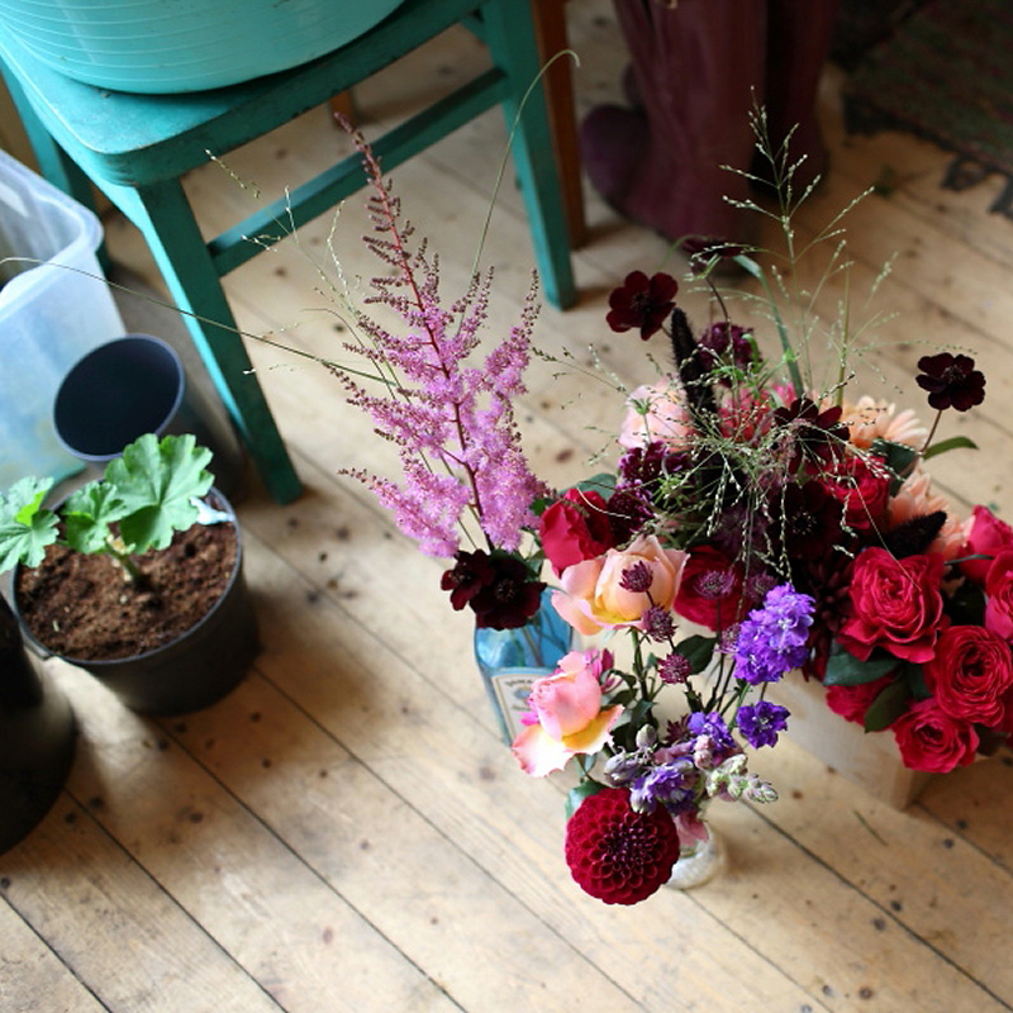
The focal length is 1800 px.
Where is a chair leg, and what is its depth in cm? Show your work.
Position in the image: (210, 324)
Edges: (146, 188), (291, 500)
Apparent size = √((291 − 146)² + (500 − 188)²) = 344 px
Actual size ≈ 23.8 cm
Depth = focal length × actual size ÷ apparent size = 1800 × 23.8 ÷ 344 = 124.5 cm
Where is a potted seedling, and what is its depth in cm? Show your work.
Position in the image: (132, 574)
Edges: (20, 480), (245, 671)
Apparent size = √((245 − 20)² + (671 − 480)²) = 295 px
Actual size ≈ 20.8 cm
Depth = focal length × actual size ÷ apparent size = 1800 × 20.8 ÷ 295 = 126.9 cm
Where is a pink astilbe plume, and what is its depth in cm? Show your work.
Position in the image: (442, 395)
Edges: (357, 134), (491, 547)
Apparent size = √((491 − 357)² + (547 − 134)²) = 434 px
Actual size ≈ 24.2 cm
Depth = focal length × actual size ÷ apparent size = 1800 × 24.2 ÷ 434 = 100.4 cm
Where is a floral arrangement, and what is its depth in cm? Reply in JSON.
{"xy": [712, 559], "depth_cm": 110.3}
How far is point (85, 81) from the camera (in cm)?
114.8
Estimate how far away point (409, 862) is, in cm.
126.1
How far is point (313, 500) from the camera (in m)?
1.426
